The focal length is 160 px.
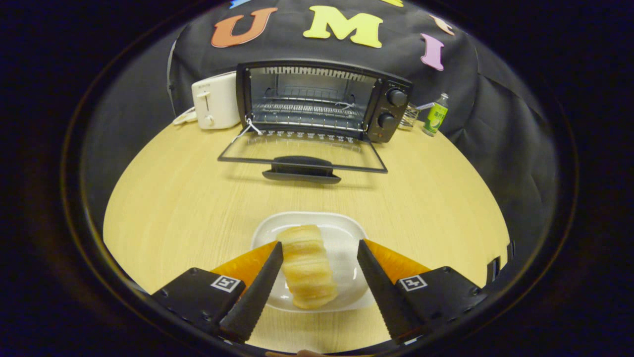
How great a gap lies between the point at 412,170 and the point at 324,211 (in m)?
0.229

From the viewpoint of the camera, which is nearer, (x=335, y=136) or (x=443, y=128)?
(x=335, y=136)

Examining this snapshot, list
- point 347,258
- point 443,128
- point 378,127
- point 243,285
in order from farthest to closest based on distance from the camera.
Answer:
point 443,128 > point 378,127 > point 347,258 > point 243,285

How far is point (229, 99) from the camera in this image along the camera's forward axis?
0.808 feet

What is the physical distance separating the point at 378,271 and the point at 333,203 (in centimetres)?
13.4

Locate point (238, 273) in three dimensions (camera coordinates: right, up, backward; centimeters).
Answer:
(-5.6, -7.2, -7.7)

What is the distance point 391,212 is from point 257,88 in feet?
1.166

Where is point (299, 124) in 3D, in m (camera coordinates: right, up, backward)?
(-0.042, 0.126, -0.292)

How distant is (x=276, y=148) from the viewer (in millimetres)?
292

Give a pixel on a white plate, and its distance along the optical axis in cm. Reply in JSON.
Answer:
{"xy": [341, 233], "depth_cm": 17.7}

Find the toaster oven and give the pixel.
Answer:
(322, 101)

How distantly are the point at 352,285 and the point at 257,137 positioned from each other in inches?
13.67

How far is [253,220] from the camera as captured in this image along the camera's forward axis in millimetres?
172

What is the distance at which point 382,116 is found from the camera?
0.262 meters

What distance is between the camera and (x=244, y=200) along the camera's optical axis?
7.52 inches

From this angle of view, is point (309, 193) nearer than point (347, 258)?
No

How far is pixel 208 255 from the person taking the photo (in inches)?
4.81

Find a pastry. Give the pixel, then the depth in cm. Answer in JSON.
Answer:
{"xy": [307, 267], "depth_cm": 11.5}

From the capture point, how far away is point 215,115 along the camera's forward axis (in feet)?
0.865

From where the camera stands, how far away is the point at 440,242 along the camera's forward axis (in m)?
0.177
